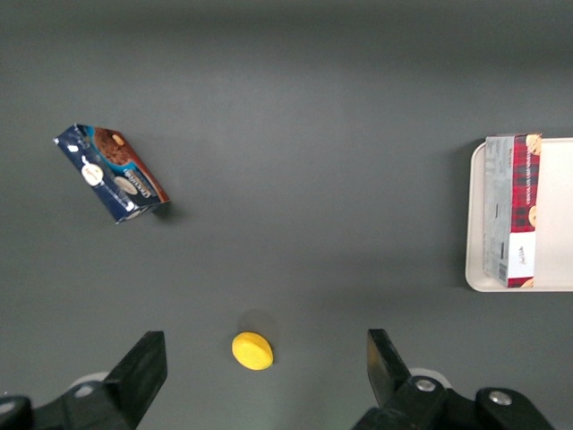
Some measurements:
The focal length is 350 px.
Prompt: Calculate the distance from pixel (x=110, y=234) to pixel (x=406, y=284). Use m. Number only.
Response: 0.561

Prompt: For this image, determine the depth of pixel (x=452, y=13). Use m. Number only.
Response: 0.567

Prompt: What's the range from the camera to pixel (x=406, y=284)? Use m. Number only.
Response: 0.636

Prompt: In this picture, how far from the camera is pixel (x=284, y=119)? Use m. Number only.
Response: 0.605

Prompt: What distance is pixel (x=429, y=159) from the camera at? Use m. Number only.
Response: 0.603

